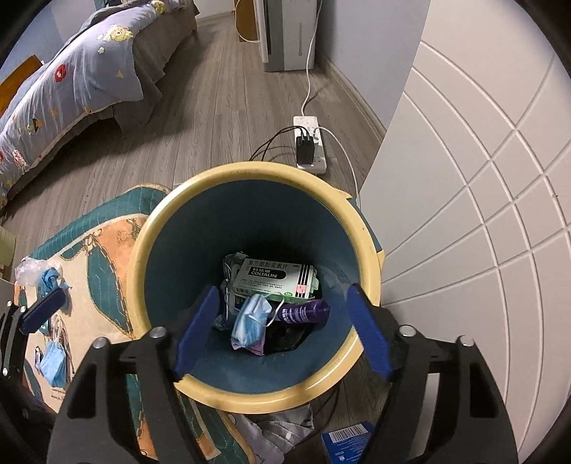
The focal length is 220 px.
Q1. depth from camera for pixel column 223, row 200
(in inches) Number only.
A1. 10.4

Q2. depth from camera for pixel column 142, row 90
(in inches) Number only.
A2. 22.4

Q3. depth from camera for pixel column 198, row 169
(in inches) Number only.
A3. 22.9

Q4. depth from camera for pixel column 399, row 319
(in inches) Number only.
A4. 13.2

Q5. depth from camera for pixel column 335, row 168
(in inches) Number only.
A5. 22.5

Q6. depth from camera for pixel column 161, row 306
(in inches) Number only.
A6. 8.6

